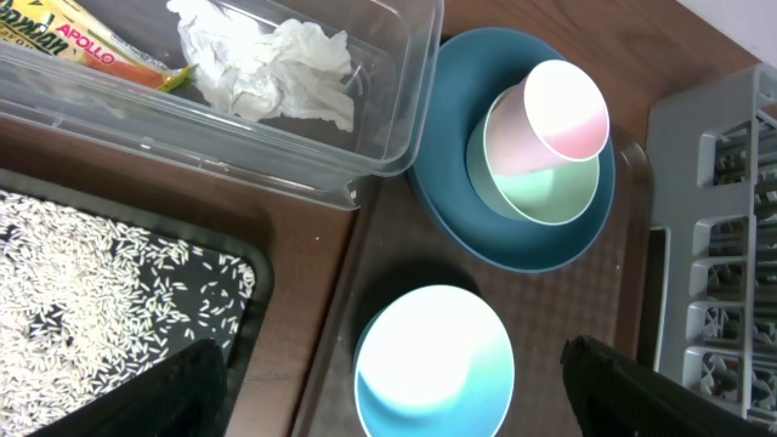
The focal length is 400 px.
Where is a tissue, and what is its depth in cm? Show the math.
Position in the image: (273, 67)
Edge pixels: (184, 51), (347, 85)
Size in the image = √((347 − 184)² + (85 − 51)²) = 167 px
Physical size ≈ 11.0 cm
Depth = focal length × physical size ÷ size in the image = 400 × 11.0 ÷ 167 = 26.3 cm
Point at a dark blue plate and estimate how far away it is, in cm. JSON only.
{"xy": [455, 145], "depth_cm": 34.2}
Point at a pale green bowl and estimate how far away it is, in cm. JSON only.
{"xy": [548, 188], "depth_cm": 35.2}
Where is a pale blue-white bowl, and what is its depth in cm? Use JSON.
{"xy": [432, 363], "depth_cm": 30.8}
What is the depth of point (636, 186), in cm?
42.6
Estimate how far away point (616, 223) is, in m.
0.41
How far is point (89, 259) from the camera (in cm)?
23.8
